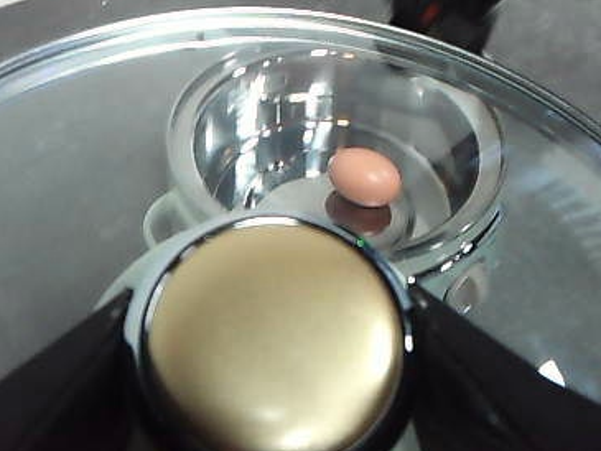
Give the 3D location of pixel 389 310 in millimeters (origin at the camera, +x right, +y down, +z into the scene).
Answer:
(13, 12, 111)

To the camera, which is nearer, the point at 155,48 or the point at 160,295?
the point at 160,295

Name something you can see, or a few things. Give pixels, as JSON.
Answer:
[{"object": "brown egg", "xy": [366, 176]}]

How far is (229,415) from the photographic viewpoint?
0.099 meters

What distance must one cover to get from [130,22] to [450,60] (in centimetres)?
9.8

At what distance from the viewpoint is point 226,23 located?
0.740 ft

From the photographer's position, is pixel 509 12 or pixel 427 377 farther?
pixel 509 12

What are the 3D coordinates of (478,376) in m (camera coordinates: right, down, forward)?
(0.022, 0.019, 0.098)

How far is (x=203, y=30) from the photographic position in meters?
0.224

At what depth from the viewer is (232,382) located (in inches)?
3.96

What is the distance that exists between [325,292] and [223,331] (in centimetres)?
1.6

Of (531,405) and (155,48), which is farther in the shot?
(155,48)

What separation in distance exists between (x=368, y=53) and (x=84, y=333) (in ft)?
0.508

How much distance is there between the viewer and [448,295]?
39.2cm

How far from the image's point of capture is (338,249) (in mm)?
114

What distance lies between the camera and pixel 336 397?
101 millimetres

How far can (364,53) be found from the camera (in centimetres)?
23.8

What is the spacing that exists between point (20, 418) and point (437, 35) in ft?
1.270
